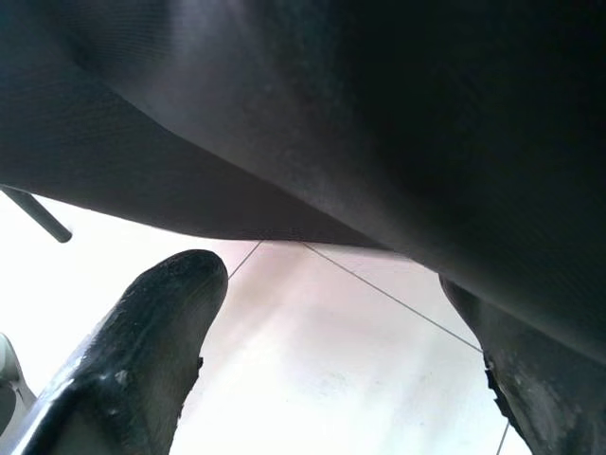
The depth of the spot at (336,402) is 68.2cm.
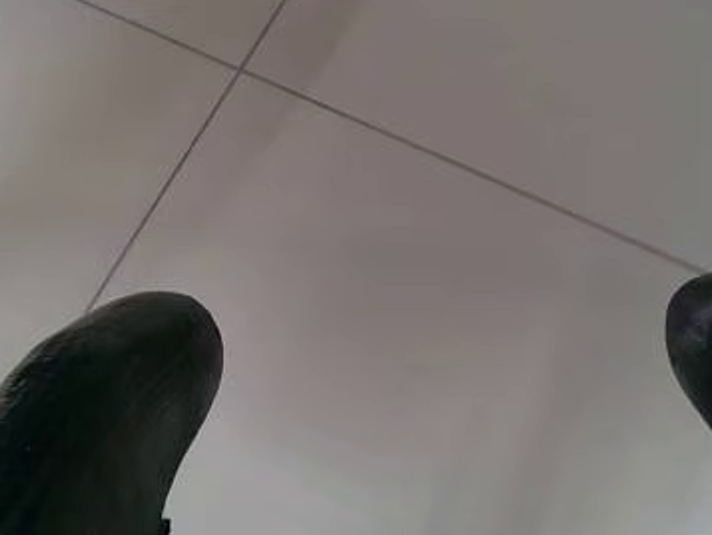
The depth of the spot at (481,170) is 79.1cm.
